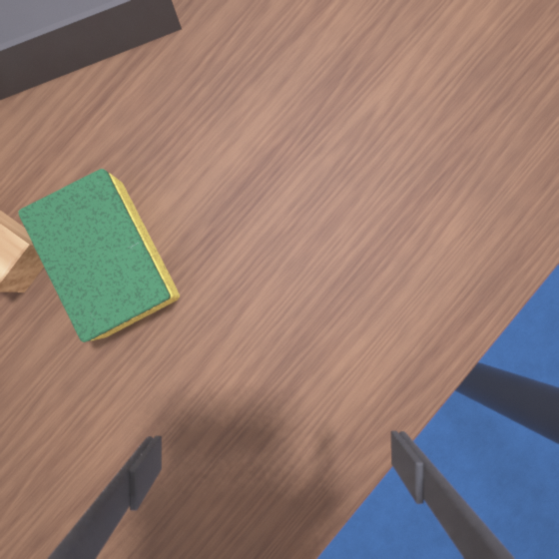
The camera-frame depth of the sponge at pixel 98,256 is 21.4 centimeters.
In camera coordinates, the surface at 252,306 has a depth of 23.9 centimeters.
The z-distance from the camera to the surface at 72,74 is 24.9 centimeters.
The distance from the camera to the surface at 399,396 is 23.6 centimeters.
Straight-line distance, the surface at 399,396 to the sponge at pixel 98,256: 22.1 centimeters.
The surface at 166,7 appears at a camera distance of 23.0 centimeters.
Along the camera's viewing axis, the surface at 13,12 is 24.8 centimeters out.
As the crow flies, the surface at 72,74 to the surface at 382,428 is 33.7 centimeters.
